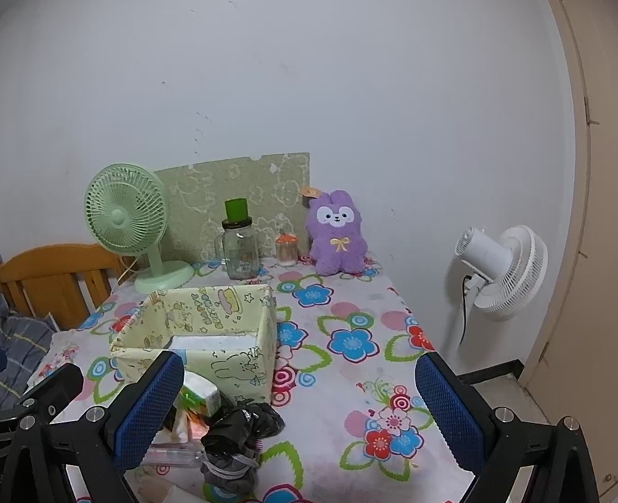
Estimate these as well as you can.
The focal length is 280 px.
the spot at (121,118) depth from viewpoint = 62 centimeters
camera depth of the spot at (537,313) = 97 centimeters
3D dist the spot at (317,268) to the spot at (537,313) = 113 centimeters
the spot at (496,260) distance from the spot at (312,229) = 50 centimeters
lens-to-spot at (317,268) distance = 67 centimeters
the spot at (187,181) to the spot at (408,103) dist = 65 centimeters
